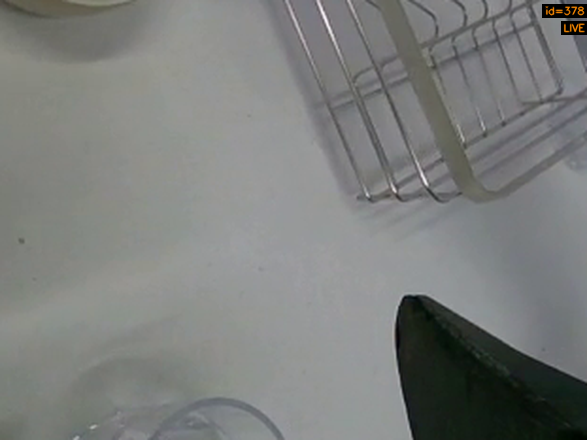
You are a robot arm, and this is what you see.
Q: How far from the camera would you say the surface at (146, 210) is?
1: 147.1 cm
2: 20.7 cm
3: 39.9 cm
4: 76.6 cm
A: 3: 39.9 cm
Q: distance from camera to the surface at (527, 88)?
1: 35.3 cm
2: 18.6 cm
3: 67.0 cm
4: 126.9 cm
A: 3: 67.0 cm
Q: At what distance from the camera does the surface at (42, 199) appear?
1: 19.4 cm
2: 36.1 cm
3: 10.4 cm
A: 2: 36.1 cm
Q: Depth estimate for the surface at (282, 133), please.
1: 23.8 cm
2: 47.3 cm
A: 2: 47.3 cm
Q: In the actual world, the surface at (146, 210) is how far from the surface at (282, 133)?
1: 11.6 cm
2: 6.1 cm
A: 1: 11.6 cm
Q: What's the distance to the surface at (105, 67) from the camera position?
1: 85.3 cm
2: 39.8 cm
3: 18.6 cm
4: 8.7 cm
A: 2: 39.8 cm
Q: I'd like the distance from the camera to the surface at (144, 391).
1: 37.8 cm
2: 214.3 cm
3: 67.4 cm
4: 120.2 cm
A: 1: 37.8 cm
